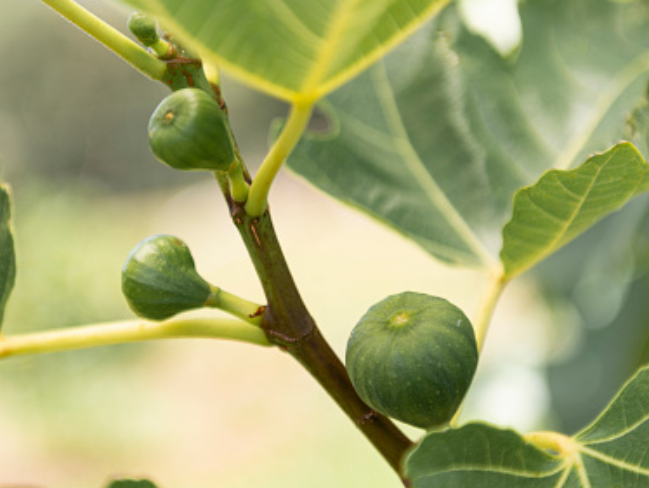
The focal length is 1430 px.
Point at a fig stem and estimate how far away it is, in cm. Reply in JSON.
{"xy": [308, 337], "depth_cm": 34.9}
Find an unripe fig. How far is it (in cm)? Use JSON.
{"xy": [413, 358], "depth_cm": 32.9}
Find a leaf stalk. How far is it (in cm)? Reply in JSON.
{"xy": [127, 336], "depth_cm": 37.4}
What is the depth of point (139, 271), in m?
0.355
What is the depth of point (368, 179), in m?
0.457
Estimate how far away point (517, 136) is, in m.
0.467
